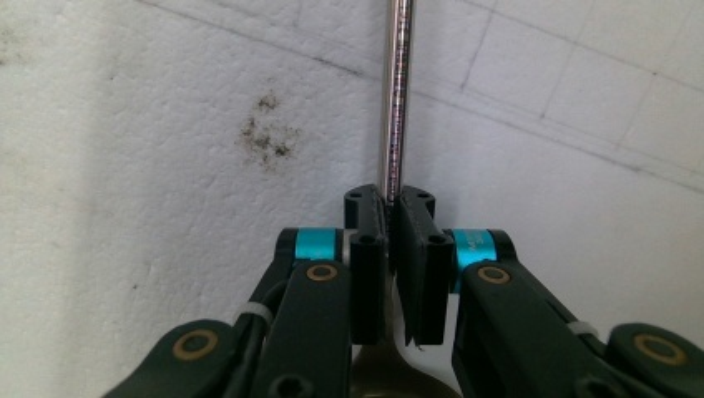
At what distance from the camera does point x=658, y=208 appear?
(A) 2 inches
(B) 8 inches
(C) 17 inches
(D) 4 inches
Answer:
D
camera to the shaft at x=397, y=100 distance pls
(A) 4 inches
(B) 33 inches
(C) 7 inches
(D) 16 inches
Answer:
A
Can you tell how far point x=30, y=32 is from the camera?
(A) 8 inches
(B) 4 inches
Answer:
B
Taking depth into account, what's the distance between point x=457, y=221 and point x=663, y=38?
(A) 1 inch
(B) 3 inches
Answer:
B
